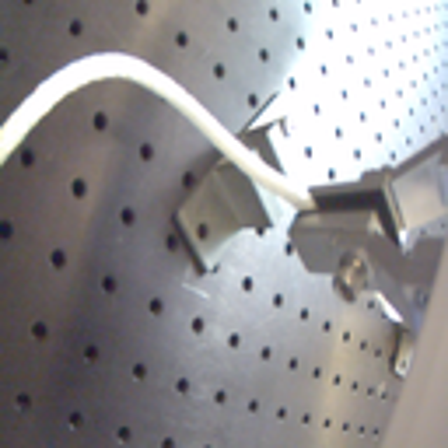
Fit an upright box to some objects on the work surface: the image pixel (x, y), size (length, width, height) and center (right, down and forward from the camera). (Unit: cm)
- gray metal bracket: [225, 204]; [3.6, 3.1, 2.8]; [0.1, -0.3, 17.9] cm

